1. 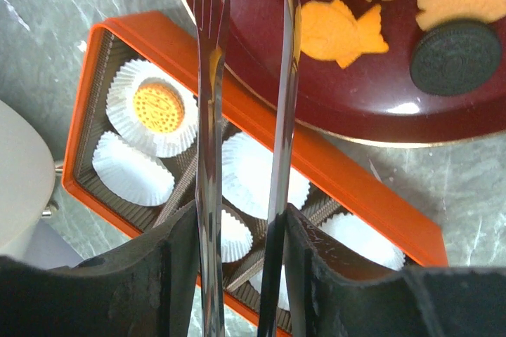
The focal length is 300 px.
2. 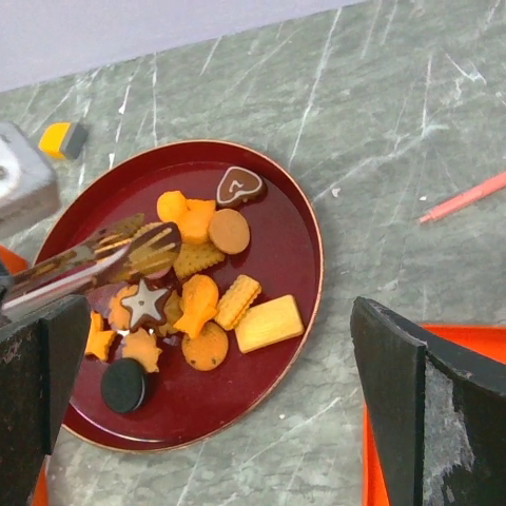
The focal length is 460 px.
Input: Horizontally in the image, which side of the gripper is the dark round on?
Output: Left.
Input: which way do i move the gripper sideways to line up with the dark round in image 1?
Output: Right.
